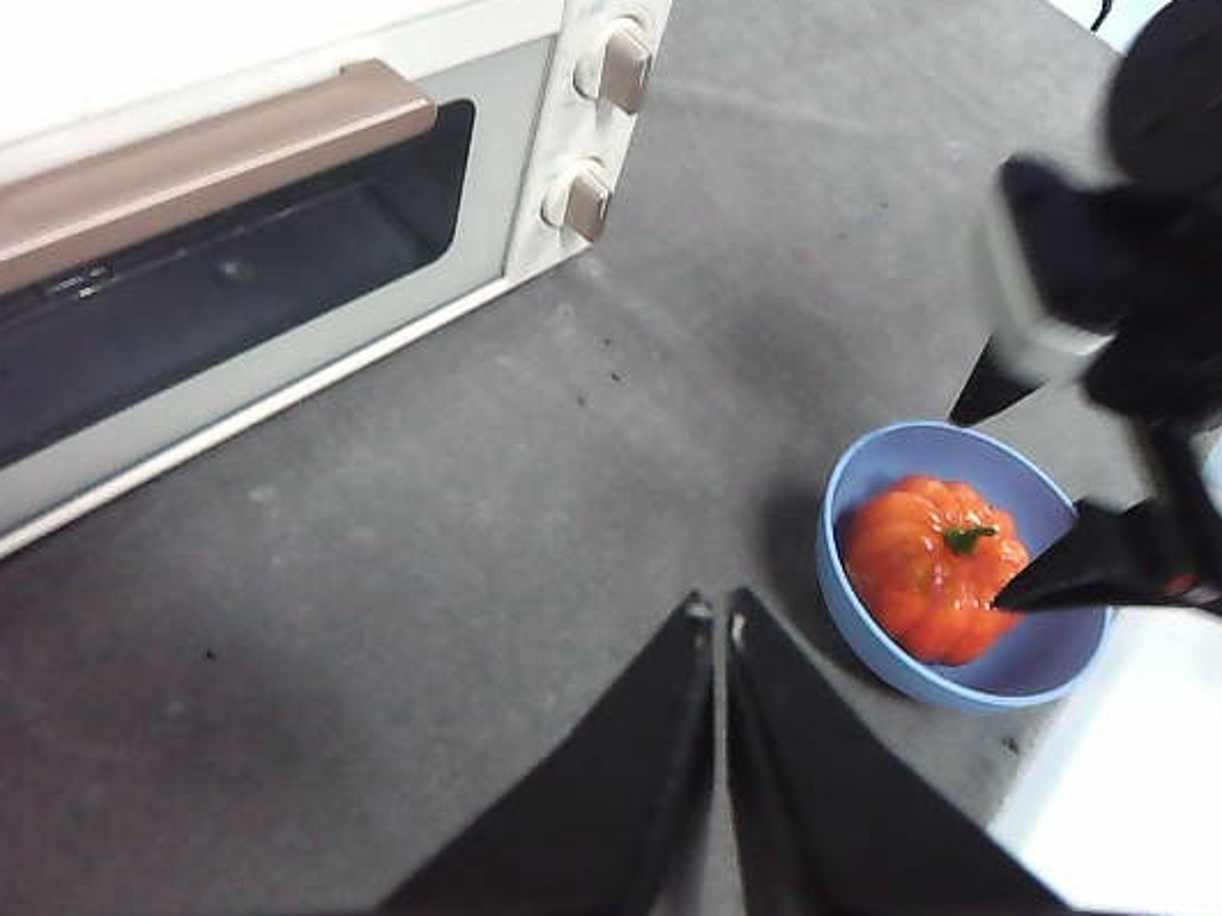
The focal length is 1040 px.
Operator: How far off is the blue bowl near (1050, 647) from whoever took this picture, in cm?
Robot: 46.5
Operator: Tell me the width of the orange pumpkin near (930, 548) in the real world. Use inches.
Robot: 3.1
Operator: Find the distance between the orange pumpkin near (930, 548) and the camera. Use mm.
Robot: 453
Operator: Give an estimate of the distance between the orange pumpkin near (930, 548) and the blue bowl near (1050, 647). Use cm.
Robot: 7.2
